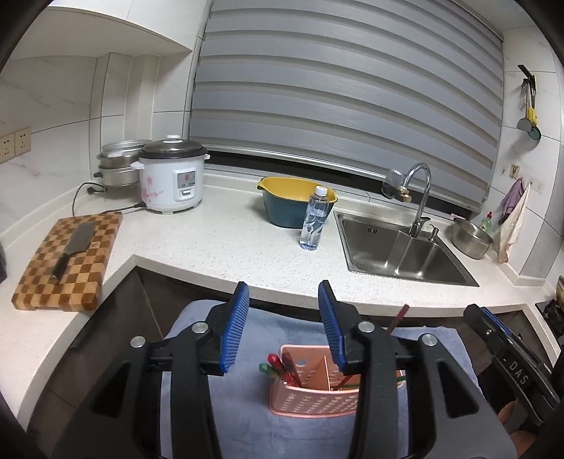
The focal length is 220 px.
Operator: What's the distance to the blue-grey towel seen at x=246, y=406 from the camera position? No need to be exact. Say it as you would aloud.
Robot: Two hundred sixty millimetres.
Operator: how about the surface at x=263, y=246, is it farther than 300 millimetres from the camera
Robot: Yes.
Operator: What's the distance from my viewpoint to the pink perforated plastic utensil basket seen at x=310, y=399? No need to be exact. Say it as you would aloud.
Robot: Two hundred five millimetres.
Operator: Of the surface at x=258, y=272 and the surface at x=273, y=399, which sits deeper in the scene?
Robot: The surface at x=258, y=272.
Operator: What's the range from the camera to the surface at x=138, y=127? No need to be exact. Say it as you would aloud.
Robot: Seven hundred seventy-nine millimetres.
